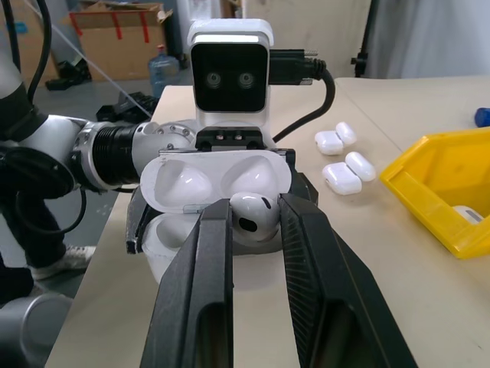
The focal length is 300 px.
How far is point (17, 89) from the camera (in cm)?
24.5
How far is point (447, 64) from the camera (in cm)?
88.8
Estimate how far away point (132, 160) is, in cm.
25.2
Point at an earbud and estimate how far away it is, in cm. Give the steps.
Position in the image: (256, 212)
Edge pixels: (254, 193), (254, 240)
Size in pixels = 240 - 193 = 47 px
Actual size ≈ 1.6 cm
Distance = focal length × actual size / size in pixels = 300 × 1.6 / 47 = 10.2 cm
